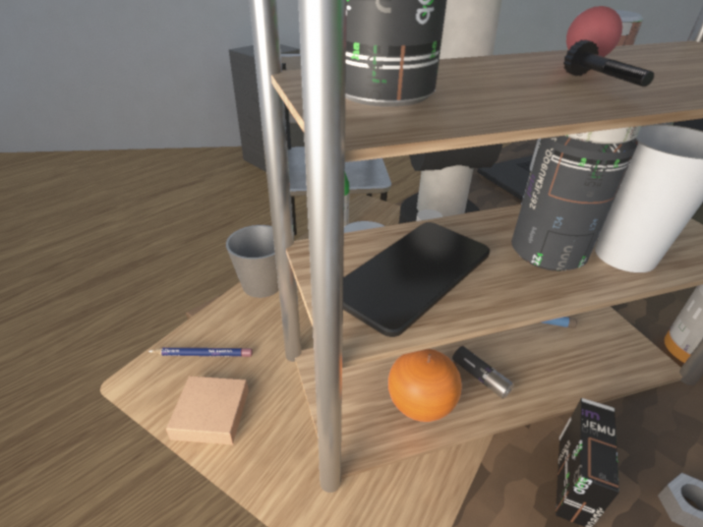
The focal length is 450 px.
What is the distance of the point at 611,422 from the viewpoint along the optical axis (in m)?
0.402

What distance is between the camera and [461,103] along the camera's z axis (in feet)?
0.948

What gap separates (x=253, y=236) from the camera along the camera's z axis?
0.639 meters

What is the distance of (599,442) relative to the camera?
386 mm

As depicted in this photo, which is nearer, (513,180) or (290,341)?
(290,341)

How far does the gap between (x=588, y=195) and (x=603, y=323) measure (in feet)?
0.983

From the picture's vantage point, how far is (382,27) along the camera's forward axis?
0.252 m

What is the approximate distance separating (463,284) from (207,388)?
0.951 feet

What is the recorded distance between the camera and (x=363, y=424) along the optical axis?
0.462m

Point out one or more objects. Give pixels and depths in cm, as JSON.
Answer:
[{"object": "cup", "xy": [255, 269], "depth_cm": 58.5}, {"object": "pen", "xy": [204, 352], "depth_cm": 53.1}, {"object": "box", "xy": [587, 464], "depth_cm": 37.0}, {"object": "nut", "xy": [696, 496], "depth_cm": 41.1}]

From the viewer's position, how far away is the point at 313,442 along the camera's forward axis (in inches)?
17.71

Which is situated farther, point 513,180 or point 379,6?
point 513,180

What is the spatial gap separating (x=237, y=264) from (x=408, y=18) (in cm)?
40.9

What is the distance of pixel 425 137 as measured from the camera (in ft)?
0.795

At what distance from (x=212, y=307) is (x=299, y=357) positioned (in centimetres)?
15.8

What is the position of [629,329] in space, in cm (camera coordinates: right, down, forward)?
(35.6, 8.5, 58.4)

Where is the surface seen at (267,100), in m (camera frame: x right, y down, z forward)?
(-0.066, -0.128, 0.351)

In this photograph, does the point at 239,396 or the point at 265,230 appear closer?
the point at 239,396
